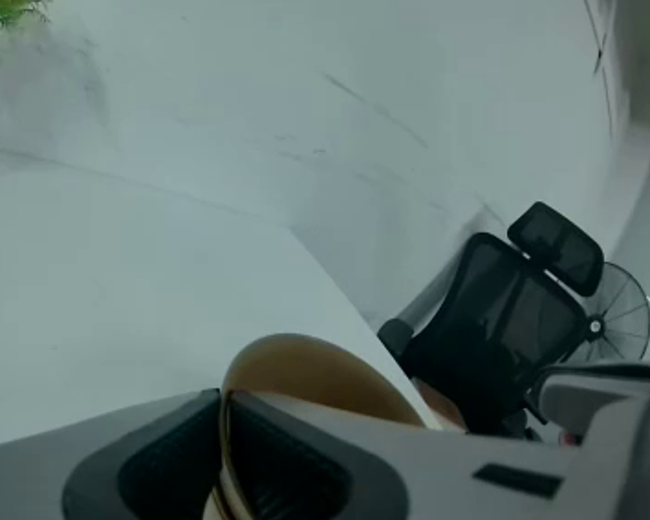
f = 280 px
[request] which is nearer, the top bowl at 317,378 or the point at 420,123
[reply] The top bowl at 317,378
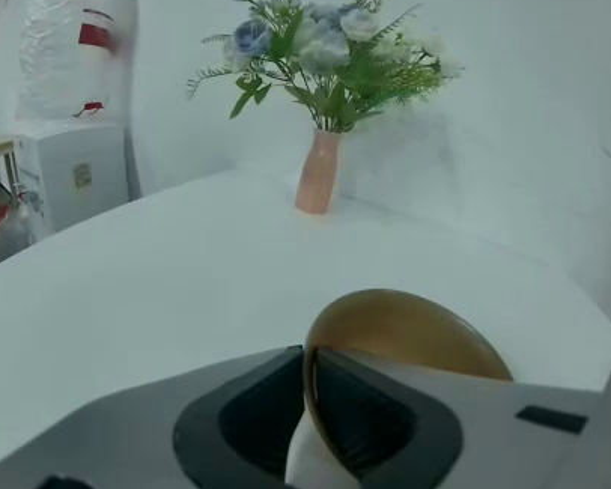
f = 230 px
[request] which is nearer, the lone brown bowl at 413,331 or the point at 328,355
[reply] The point at 328,355
